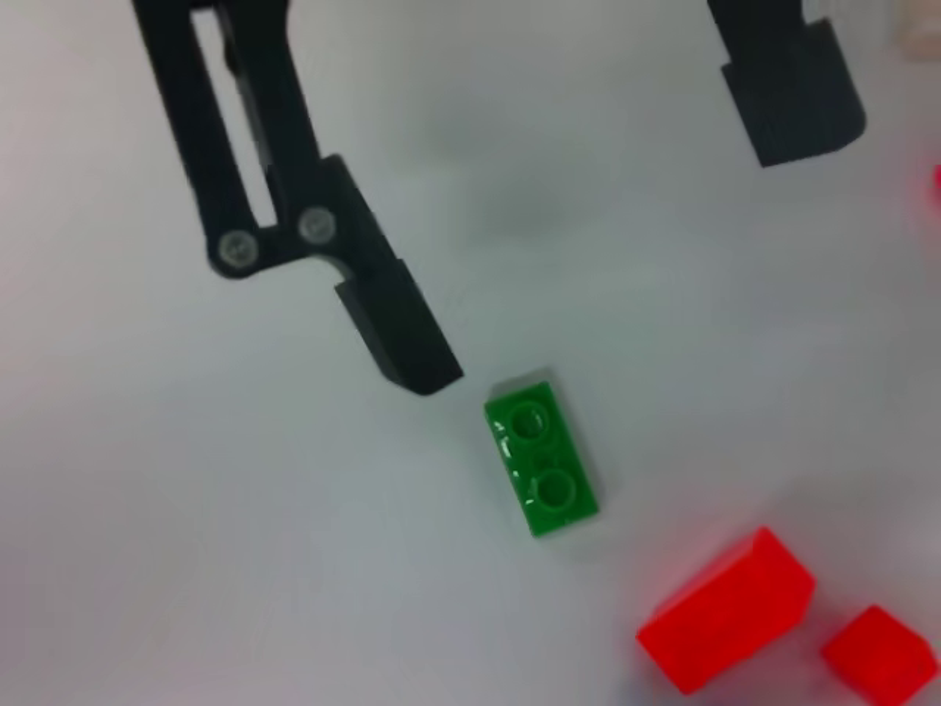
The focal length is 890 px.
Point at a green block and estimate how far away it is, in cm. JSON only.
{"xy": [527, 422], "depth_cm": 19.6}
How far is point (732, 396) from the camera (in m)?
0.203
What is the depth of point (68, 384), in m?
0.215
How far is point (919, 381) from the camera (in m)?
0.201
